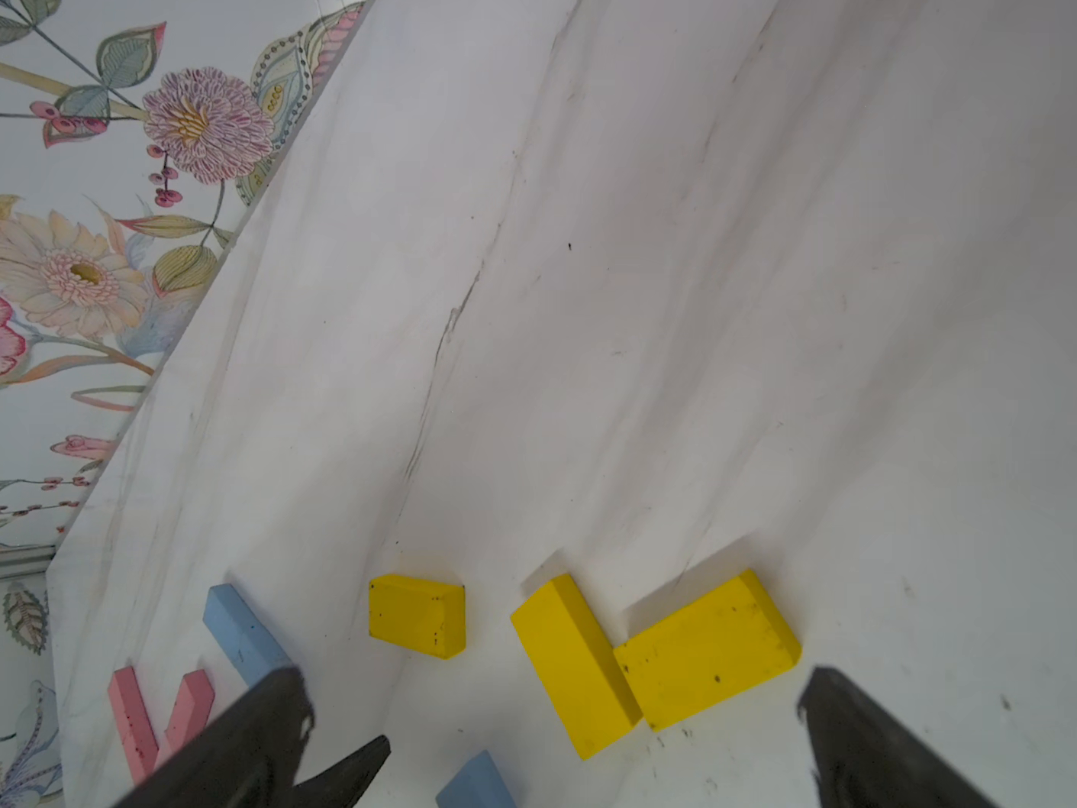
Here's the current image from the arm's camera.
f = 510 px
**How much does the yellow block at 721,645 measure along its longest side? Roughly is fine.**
Roughly 6 cm

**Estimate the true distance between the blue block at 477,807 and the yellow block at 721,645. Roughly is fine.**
Roughly 15 cm

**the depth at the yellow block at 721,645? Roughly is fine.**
Roughly 18 cm

